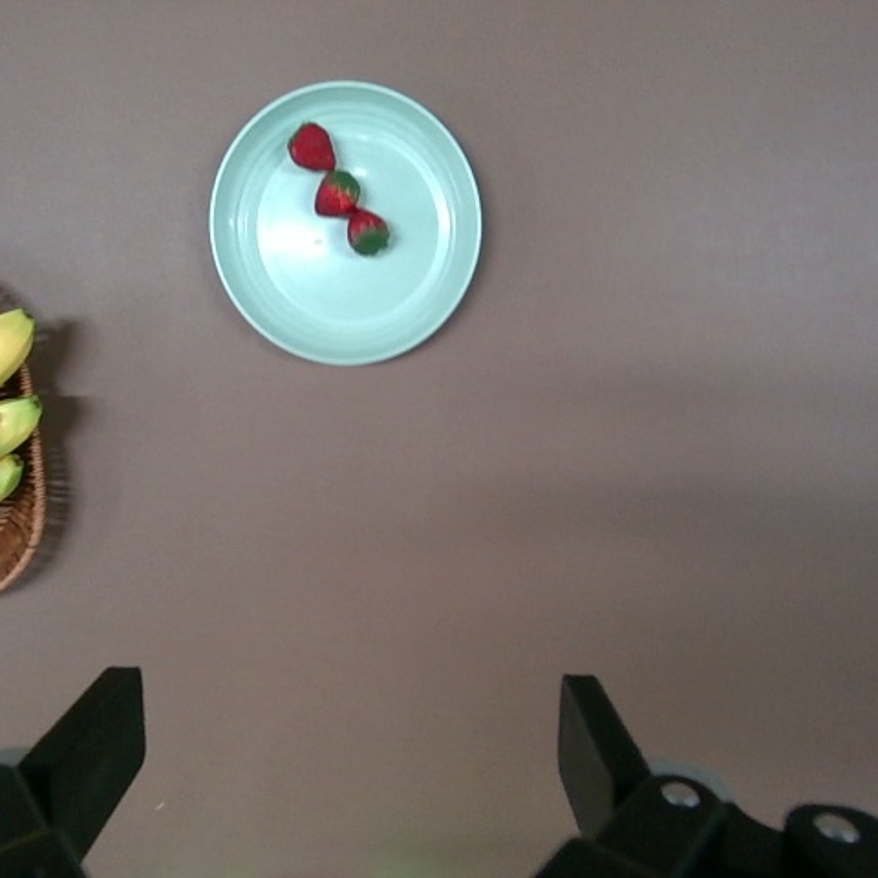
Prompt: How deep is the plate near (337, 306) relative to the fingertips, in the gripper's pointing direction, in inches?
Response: ~15.6 inches.

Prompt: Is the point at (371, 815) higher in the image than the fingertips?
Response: No.

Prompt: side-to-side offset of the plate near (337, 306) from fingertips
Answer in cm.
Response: 3.6 centimetres left.

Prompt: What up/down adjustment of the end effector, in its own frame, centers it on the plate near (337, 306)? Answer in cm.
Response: 13.6 centimetres up.

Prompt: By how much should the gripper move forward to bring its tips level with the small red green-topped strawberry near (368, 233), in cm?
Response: ~36.2 centimetres.

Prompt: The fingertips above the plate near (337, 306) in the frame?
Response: No.

